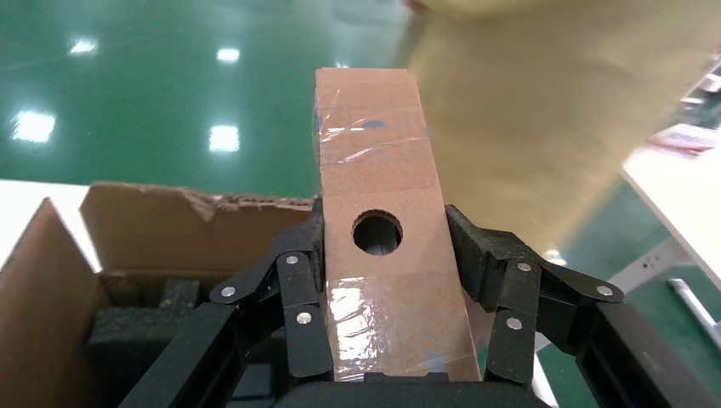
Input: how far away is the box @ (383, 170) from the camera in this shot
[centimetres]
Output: Approximately 15.5 cm.
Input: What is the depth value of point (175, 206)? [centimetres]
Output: The camera is 39.2 cm from point (175, 206).
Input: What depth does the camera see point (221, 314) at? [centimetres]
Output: Looks like 9.4 cm.
